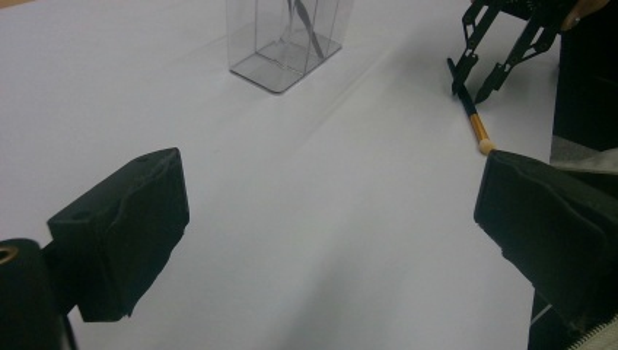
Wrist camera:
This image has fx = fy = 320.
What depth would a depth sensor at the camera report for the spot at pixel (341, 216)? 20.7 cm or so.
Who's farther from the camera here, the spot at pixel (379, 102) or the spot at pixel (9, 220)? The spot at pixel (379, 102), I'd say.
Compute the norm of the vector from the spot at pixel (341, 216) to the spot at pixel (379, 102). Roughly 13.7 cm in a straight line.
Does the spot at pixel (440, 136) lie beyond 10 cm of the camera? Yes.
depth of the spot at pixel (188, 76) Close to 27.8 cm.
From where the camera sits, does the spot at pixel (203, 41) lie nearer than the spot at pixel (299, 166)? No.
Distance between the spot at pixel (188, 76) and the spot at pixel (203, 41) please Looks like 6.2 cm.
